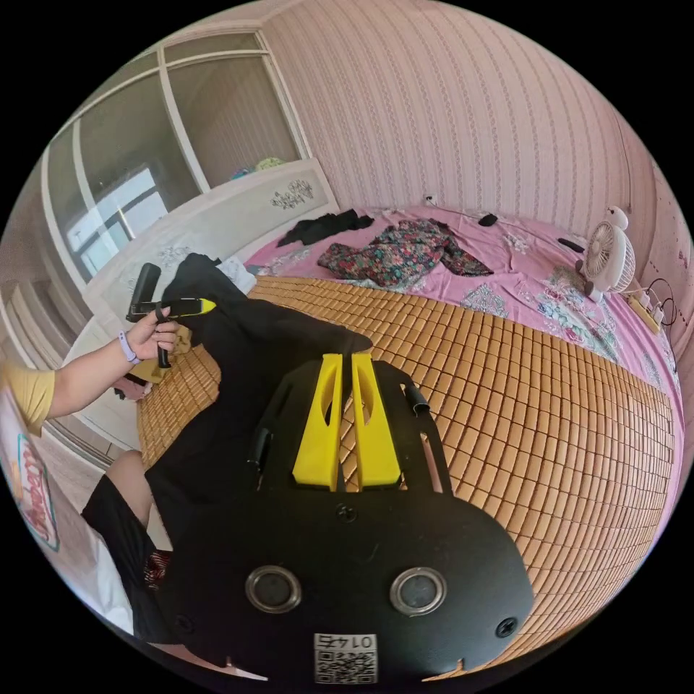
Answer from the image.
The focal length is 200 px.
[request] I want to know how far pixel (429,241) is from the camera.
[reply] 54.9 centimeters
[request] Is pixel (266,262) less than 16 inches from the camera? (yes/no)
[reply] no
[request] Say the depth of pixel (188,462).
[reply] 29.1 centimeters
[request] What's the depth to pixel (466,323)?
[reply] 36.7 centimeters
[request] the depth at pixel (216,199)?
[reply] 77.9 centimeters
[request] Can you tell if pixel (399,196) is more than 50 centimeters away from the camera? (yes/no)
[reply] yes
